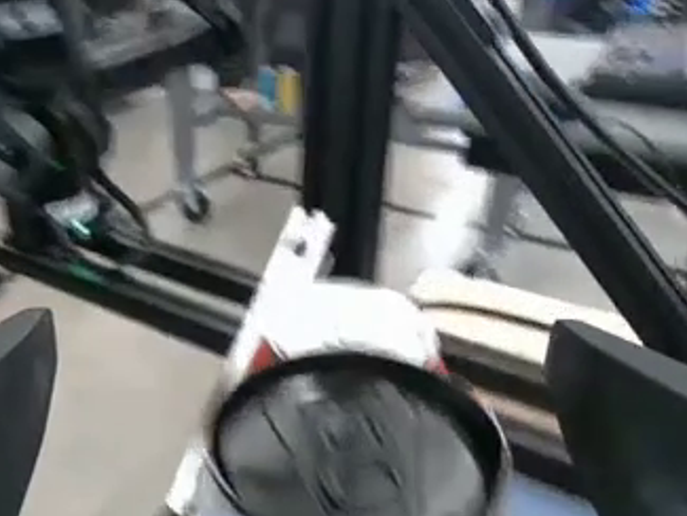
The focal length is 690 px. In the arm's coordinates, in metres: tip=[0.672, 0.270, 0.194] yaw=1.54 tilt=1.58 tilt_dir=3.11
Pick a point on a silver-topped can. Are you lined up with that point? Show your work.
Silver-topped can: at (354, 459)
Going straight down, the gripper lands at: (304, 476)
Error right in the image ~ 0.009 m
Error up in the image ~ 0.003 m
Image right, in the arm's axes = (cos(yaw), sin(yaw)) = (cos(1.54), sin(1.54)) = (0.031, 1.000)
Image up, in the arm's axes = (-sin(yaw), cos(yaw)) = (-1.000, 0.031)
Move = error right * image right + error up * image up = 0.009 * (0.031, 1.000) + 0.003 * (-1.000, 0.031) = (-0.003, 0.009) m
New position = tip + move = (0.672, 0.270) + (-0.003, 0.009) = (0.669, 0.279) m
Distance to move = sqrt((-0.003)**2 + 0.009**2) = 0.009 m
Lined up (within 0.02 m)? 0.009 < 0.02, so yes
